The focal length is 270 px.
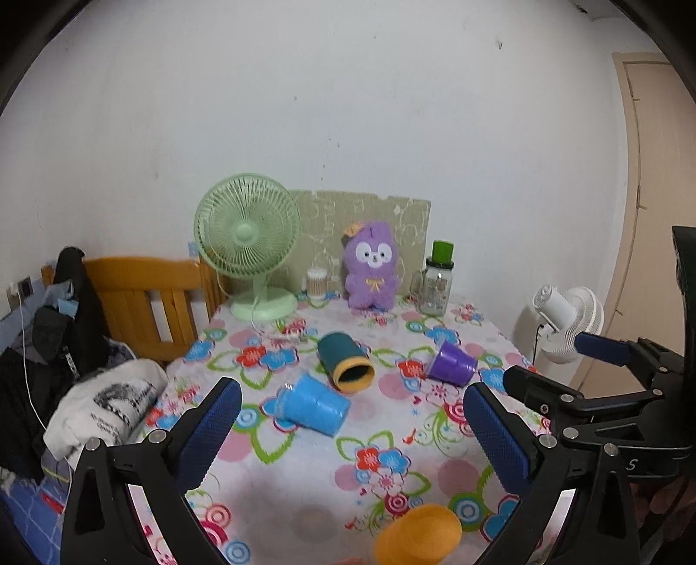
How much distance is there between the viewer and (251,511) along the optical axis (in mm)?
212

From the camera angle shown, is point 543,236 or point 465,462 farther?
point 543,236

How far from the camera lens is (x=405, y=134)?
612mm

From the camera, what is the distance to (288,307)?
2.137ft

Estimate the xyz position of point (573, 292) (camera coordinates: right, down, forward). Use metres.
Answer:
(0.811, -0.040, 0.724)

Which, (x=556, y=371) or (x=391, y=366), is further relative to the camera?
(x=556, y=371)

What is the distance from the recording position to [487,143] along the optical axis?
63.2cm

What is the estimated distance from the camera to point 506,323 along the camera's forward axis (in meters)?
0.902

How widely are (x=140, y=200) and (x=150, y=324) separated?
0.411 metres

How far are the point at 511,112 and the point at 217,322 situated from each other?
107.1 cm

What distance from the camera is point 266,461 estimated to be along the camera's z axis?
28.0 cm

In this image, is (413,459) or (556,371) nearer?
(413,459)

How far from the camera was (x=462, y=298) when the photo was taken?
2.622ft

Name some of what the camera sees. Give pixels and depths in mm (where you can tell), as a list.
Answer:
- orange cup (418, 539)
- soft floral tablecloth (304, 478): 265 mm

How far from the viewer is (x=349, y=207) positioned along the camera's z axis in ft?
2.254

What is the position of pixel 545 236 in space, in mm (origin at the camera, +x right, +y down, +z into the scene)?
(722, -247, 773)

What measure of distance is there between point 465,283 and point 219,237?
0.720 meters

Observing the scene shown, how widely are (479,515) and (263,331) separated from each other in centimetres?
52.0
